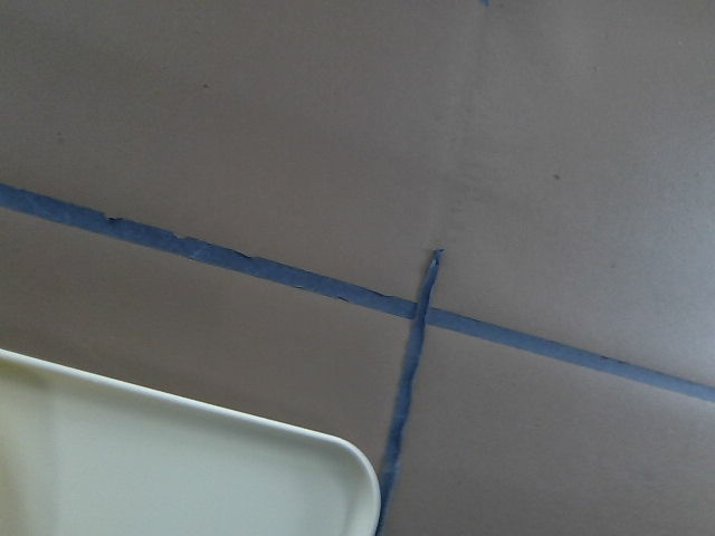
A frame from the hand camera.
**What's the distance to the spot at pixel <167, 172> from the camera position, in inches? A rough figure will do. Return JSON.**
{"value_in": 10}

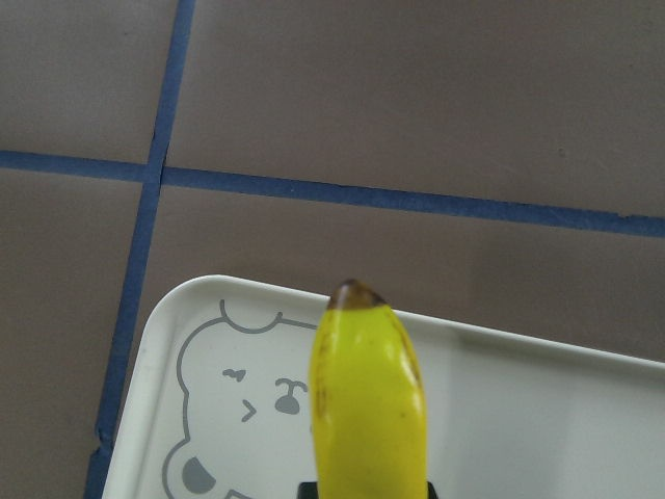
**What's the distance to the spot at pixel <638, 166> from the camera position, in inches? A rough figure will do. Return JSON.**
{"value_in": 9}

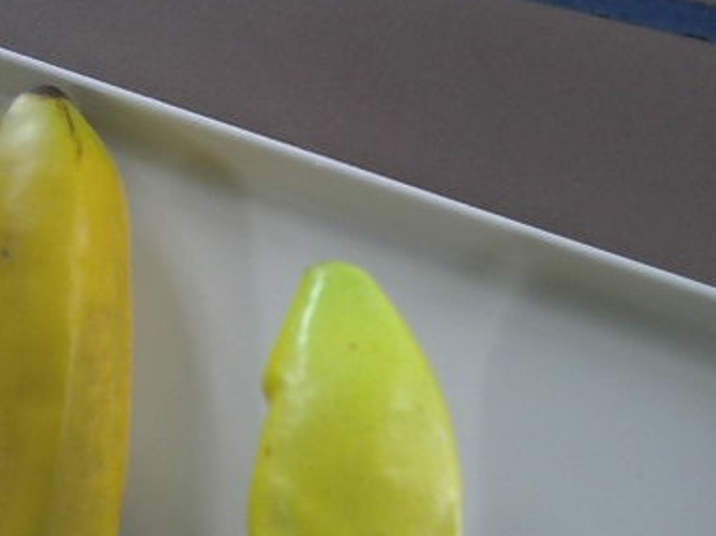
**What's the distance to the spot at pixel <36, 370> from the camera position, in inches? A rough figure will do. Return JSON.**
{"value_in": 6}

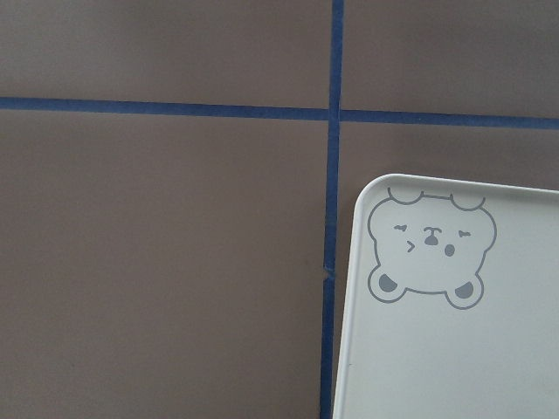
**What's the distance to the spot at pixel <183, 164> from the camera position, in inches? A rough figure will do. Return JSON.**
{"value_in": 13}

